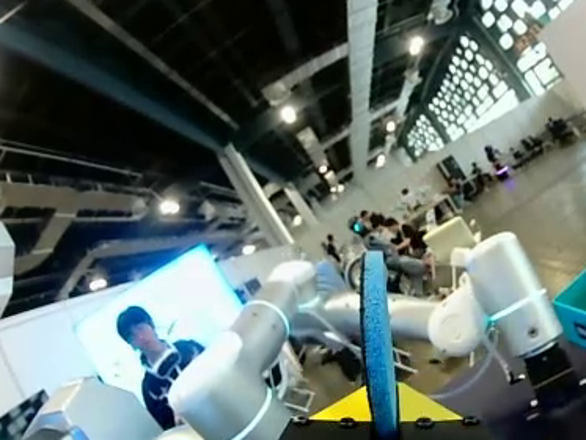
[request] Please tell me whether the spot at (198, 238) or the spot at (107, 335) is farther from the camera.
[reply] spot at (198, 238)
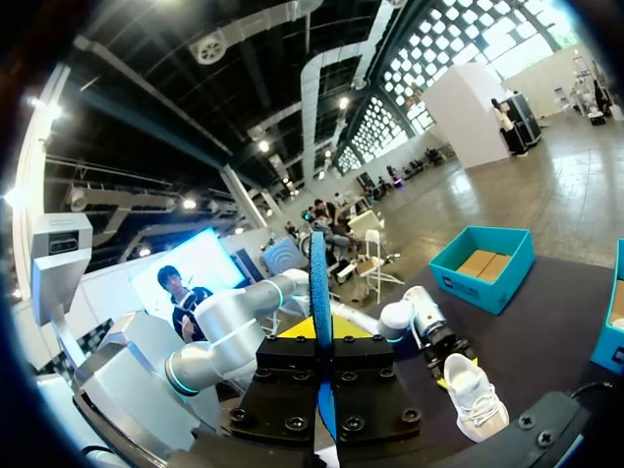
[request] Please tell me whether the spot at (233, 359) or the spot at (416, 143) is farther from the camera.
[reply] spot at (416, 143)
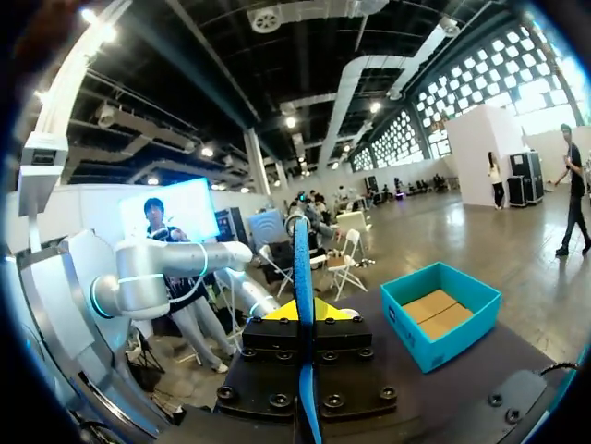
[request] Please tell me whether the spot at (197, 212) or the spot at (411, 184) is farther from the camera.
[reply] spot at (411, 184)
